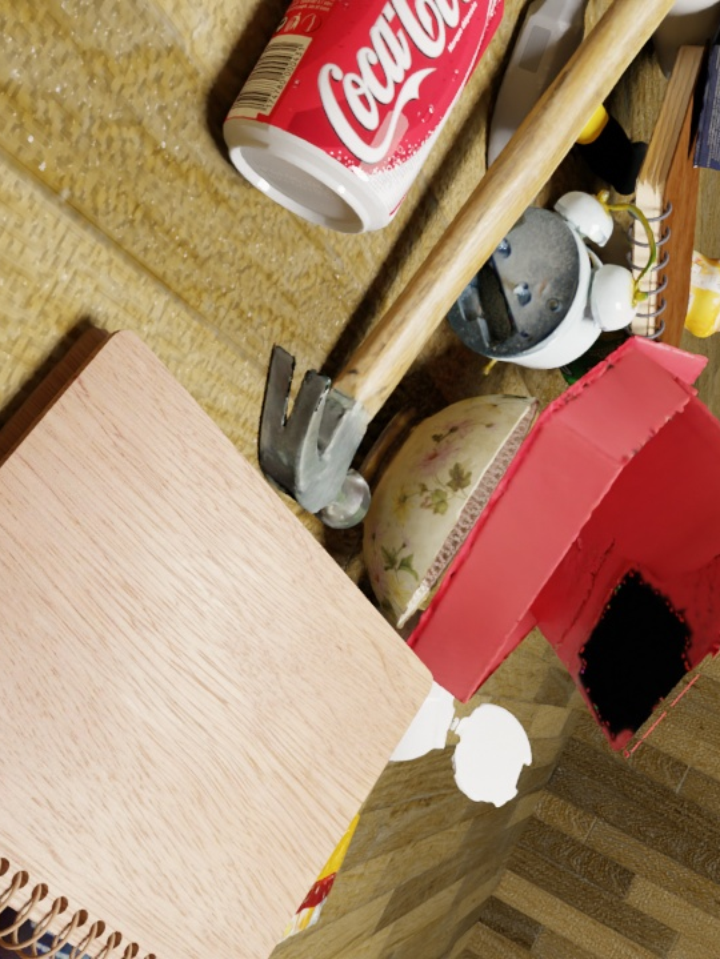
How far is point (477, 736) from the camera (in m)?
0.786
